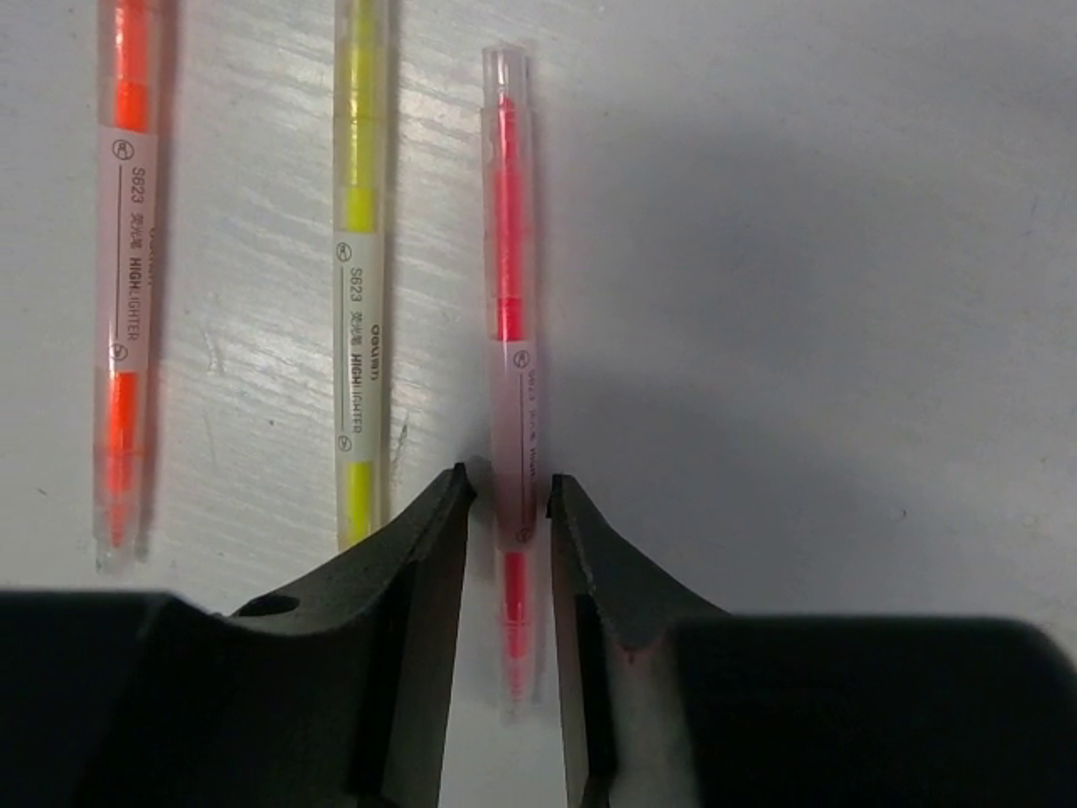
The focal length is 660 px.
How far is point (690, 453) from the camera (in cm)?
14.8
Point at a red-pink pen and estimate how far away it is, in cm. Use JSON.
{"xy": [507, 113], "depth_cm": 12.5}
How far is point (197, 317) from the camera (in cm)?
14.1
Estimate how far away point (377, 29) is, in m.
0.119
